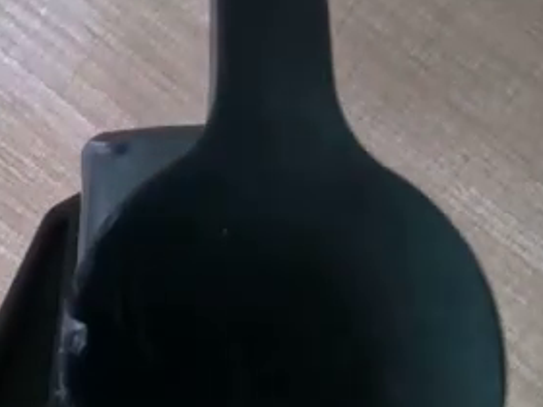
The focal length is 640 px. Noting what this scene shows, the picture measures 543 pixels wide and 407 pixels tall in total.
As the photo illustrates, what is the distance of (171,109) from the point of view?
0.692 ft

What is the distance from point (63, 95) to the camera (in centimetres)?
20.4

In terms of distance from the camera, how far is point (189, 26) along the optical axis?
0.706 ft

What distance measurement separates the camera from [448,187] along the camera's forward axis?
0.741 ft

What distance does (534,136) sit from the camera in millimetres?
234

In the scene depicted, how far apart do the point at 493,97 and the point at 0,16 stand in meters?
0.167

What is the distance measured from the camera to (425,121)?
0.227 m

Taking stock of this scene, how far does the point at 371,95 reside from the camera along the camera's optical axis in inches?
8.83

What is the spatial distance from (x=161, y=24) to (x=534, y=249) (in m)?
0.143

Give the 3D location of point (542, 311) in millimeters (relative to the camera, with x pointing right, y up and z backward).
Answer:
(86, -36, -227)

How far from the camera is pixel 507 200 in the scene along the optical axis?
0.229 m

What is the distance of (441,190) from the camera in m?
0.225

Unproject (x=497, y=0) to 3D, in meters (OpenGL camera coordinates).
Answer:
(0.073, 0.067, -0.237)

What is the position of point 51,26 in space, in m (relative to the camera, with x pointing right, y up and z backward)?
(-0.074, 0.060, -0.206)
